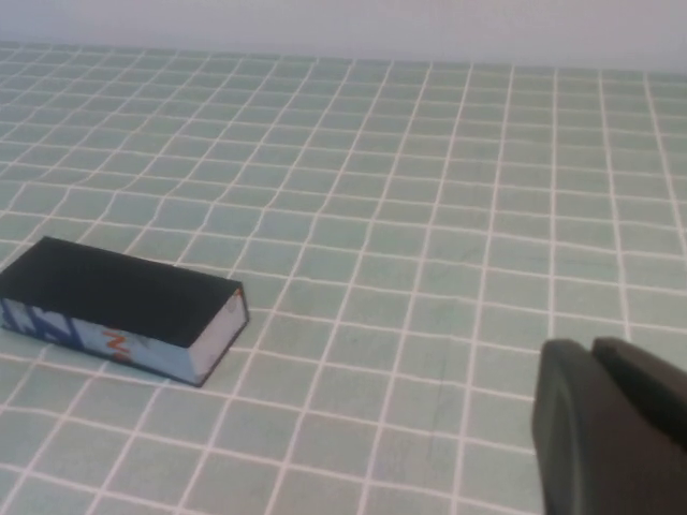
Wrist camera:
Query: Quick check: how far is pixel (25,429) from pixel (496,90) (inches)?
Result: 24.3
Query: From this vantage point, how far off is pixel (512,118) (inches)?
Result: 28.3
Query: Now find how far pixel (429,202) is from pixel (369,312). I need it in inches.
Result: 6.3
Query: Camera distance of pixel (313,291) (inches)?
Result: 20.0
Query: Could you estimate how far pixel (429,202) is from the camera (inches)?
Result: 23.6
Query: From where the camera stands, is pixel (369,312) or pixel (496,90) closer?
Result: pixel (369,312)
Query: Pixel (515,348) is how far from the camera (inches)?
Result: 17.5
